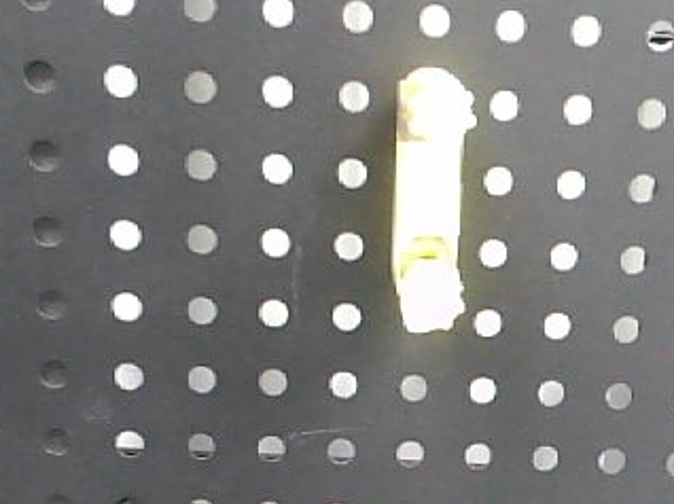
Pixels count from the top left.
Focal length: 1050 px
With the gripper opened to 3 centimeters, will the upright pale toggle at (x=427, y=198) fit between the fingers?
yes
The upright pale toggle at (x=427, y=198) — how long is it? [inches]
2.2 inches
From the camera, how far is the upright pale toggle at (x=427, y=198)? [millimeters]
217 millimeters
